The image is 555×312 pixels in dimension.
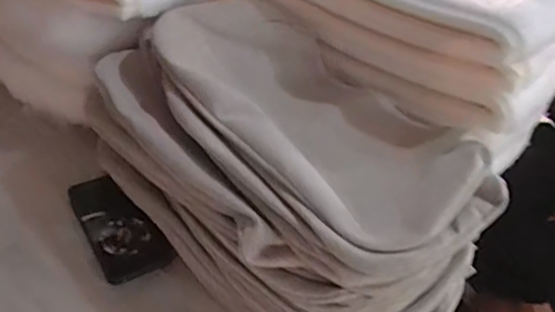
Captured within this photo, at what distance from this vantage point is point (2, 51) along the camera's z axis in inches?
35.05

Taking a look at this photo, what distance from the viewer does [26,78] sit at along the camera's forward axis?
0.87 meters

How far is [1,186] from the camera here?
0.77 m

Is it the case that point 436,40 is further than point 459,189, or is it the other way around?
point 436,40

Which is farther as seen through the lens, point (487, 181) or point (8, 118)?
point (8, 118)

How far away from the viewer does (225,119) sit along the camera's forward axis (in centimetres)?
64.6

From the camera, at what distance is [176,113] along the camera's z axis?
2.194ft

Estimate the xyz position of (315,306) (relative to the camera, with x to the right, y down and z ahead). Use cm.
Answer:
(3.9, 15.1, 59.3)

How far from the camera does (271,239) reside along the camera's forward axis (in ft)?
1.96

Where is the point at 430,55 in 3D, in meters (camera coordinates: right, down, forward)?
(0.196, -0.129, 0.752)

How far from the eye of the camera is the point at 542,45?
2.211ft

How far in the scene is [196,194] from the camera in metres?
0.65

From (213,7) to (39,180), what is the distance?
1.066 feet

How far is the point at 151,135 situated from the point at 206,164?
0.268 ft

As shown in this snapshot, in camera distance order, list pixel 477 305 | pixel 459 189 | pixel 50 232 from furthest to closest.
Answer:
pixel 477 305 → pixel 50 232 → pixel 459 189

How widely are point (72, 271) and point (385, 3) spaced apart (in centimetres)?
50.7

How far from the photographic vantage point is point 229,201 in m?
0.63

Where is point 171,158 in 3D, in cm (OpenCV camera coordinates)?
(-12.0, 0.2, 66.6)

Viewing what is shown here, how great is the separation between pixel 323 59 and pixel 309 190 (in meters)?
0.29

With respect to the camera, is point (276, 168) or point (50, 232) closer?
point (276, 168)

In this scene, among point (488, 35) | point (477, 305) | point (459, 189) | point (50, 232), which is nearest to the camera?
point (459, 189)

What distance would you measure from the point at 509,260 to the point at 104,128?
3.364ft

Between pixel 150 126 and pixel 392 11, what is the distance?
338 millimetres
